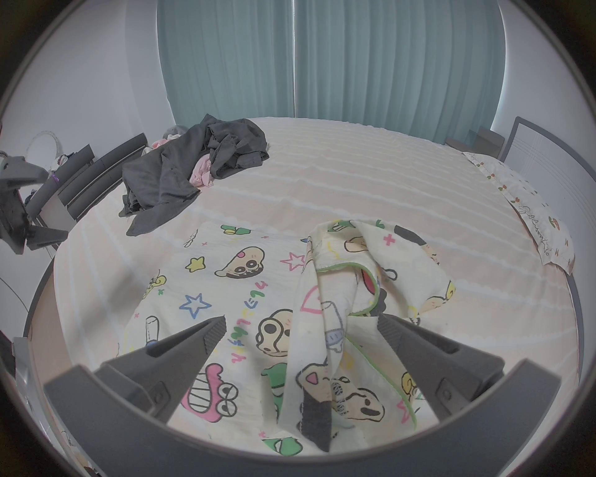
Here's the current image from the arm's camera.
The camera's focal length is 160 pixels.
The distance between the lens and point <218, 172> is 35.6 cm.
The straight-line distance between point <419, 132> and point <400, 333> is 153.3 cm.
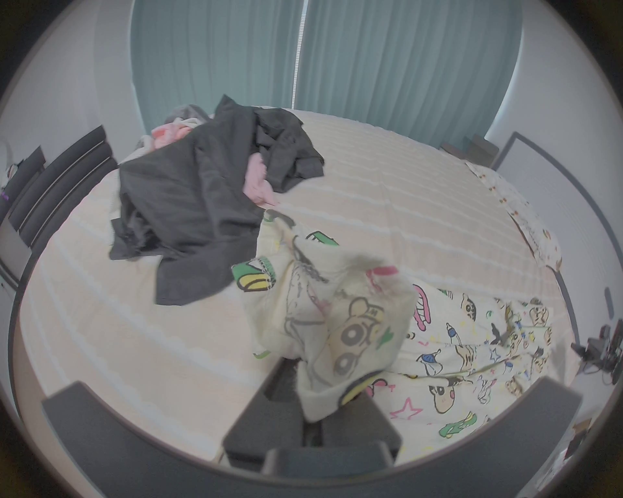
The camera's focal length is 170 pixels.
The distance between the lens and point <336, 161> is 39.7 cm.
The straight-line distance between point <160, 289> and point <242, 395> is 14.4 cm.
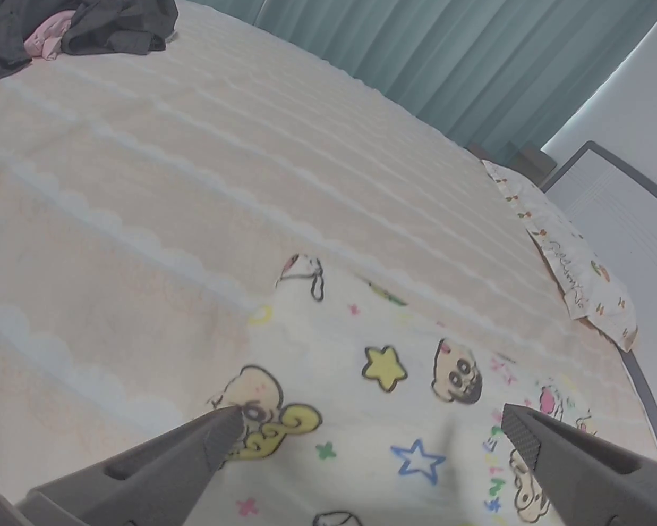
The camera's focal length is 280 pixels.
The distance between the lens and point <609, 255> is 66.5 cm.
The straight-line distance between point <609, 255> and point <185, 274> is 118.2 cm.
